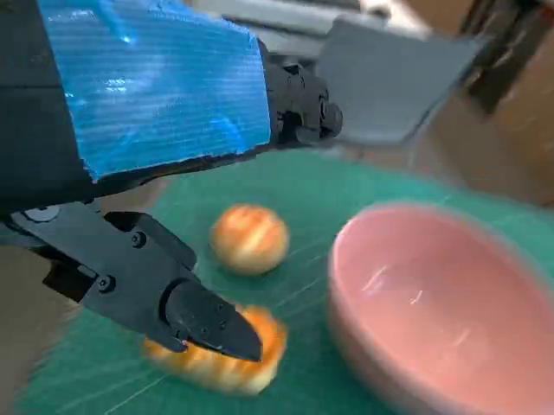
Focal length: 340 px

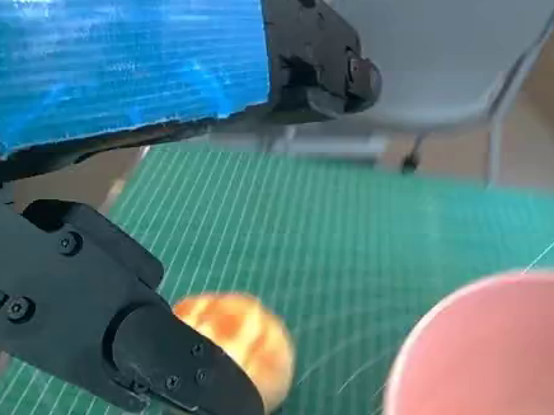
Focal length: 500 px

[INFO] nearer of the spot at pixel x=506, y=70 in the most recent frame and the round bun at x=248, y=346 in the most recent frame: round bun at x=248, y=346 in the most recent frame
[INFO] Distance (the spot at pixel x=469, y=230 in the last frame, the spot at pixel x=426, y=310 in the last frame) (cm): 10
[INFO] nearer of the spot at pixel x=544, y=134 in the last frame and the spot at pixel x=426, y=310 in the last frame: spot at pixel x=426, y=310 in the last frame
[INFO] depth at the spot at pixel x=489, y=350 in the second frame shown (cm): 26
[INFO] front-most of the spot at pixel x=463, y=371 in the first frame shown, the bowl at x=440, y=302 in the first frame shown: spot at pixel x=463, y=371 in the first frame shown
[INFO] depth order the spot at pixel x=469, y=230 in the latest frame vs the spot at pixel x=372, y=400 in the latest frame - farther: spot at pixel x=469, y=230 in the latest frame
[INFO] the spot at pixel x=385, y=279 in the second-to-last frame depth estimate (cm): 35
